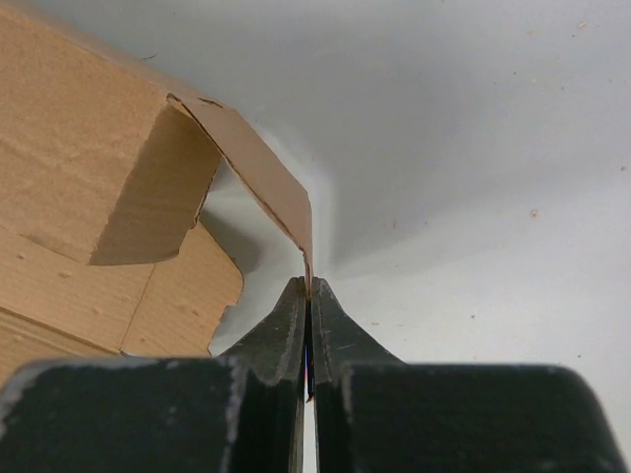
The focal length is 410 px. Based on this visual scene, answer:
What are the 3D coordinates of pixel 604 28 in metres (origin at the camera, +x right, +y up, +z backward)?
(0.151, 0.109, -0.220)

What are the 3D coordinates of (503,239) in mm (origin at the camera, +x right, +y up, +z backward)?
(106, -1, -238)

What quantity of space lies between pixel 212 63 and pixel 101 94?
10.4 centimetres

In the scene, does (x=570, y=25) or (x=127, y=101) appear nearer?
(x=127, y=101)

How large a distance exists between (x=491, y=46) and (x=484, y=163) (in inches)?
2.34

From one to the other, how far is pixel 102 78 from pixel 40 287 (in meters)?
0.156

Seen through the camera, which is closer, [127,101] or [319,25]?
[127,101]

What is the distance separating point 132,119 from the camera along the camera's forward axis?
0.371 feet

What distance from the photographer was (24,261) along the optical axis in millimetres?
215

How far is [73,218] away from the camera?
0.115m

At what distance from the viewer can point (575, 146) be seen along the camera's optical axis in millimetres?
231

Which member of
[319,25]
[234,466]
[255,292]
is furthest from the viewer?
[255,292]

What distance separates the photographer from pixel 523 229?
0.238 metres

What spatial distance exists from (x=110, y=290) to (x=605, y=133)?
0.928ft

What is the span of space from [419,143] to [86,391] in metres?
0.211

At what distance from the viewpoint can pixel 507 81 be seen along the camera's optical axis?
22.1 centimetres

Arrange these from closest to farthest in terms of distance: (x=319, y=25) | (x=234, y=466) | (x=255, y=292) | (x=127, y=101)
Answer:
1. (x=234, y=466)
2. (x=127, y=101)
3. (x=319, y=25)
4. (x=255, y=292)

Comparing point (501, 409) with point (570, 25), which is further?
point (570, 25)

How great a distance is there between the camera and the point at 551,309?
0.822ft

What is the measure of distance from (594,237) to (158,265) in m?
0.247

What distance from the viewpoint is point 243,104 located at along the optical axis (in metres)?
0.209

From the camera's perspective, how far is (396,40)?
21.1 cm

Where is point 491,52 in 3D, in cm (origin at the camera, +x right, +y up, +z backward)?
(9.1, 9.6, -21.7)
